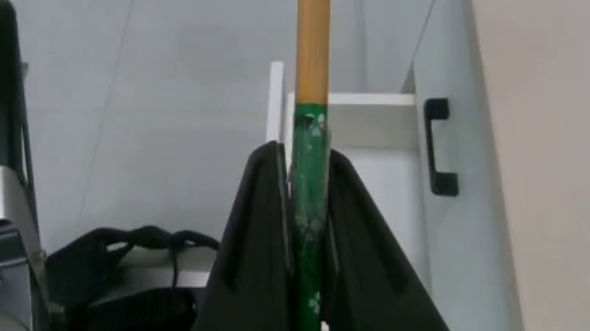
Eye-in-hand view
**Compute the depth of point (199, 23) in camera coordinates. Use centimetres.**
Point (199, 23) sits about 133.1 cm away.

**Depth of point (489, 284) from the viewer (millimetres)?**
Depth: 344 mm.

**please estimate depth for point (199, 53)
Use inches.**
About 50.7 in from the camera.

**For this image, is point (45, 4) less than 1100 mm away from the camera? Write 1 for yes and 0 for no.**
0

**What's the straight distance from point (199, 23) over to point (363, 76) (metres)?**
My estimate is 0.526 m.

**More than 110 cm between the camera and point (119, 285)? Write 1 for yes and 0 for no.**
0

